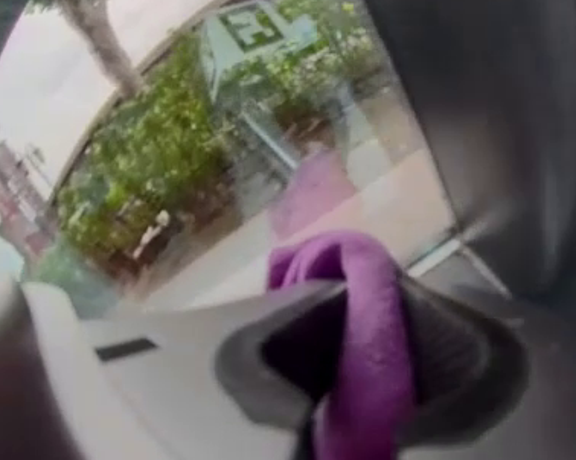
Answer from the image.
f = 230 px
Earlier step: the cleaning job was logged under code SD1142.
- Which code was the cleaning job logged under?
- SD1142
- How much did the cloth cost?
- I can't tell what the cloth cost from a photo.
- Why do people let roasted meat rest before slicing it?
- Resting helps the meat keep more of its juices when it is cut.
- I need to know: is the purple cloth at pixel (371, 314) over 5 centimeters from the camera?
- yes
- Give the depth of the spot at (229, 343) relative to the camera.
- 6.2 centimeters
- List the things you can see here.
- Purple cloth, dark gripper, glass pane, green bushes, tree trunk, pale ledge
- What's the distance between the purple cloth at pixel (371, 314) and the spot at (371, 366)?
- 2.0 centimeters
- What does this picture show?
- A purple cloth is held in a dark gripper in front of a glass pane, with green plants and a tree trunk visible outside.
